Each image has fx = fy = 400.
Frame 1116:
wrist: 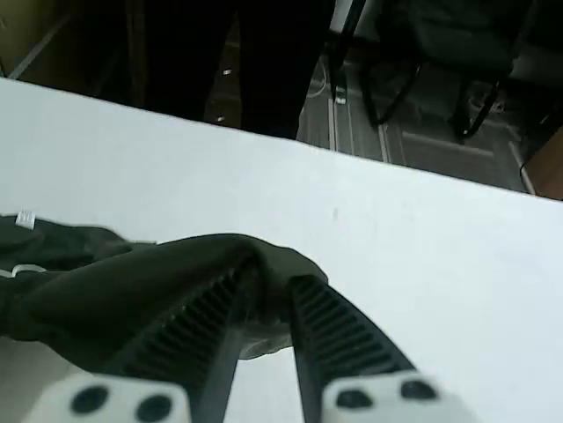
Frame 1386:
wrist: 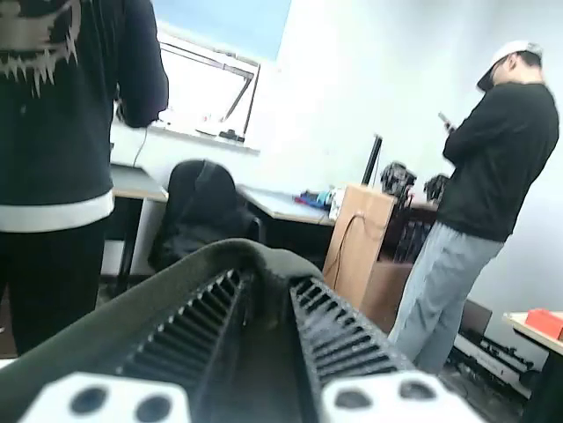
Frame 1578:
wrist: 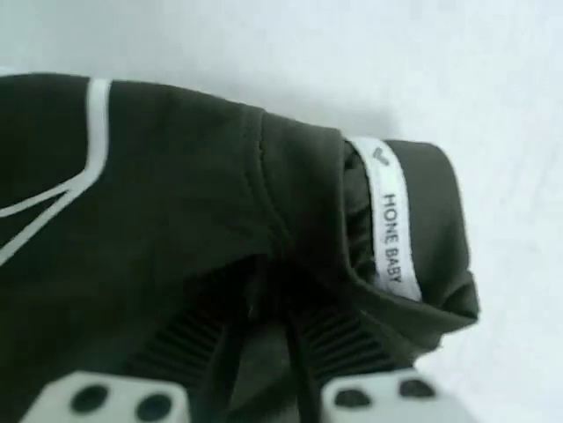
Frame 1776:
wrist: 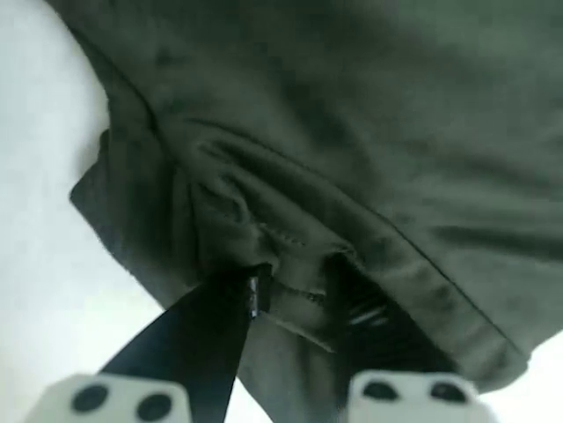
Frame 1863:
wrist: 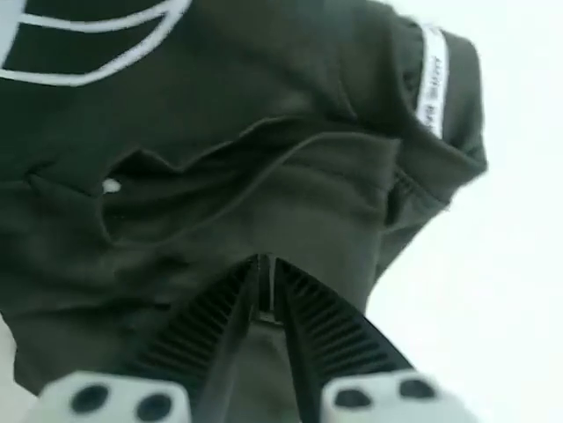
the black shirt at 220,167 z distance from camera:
5.7 inches
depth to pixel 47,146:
5.5 inches
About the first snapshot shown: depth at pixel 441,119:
71.2 inches
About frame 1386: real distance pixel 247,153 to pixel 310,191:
18.3 inches
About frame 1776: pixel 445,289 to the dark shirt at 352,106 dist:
2.5 inches
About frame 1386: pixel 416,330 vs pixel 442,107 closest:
Pixel 416,330
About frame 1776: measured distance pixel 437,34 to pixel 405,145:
1.1 inches
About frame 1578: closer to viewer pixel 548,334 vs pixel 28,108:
Pixel 28,108
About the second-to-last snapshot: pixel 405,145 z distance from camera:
4.3 inches
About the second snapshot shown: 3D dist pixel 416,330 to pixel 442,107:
75.1 inches
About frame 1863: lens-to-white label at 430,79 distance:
5.1 inches
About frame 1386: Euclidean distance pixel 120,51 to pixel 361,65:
82.6 inches
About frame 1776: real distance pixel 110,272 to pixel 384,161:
3.7 inches
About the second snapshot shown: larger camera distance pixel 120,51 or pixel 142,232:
Pixel 142,232
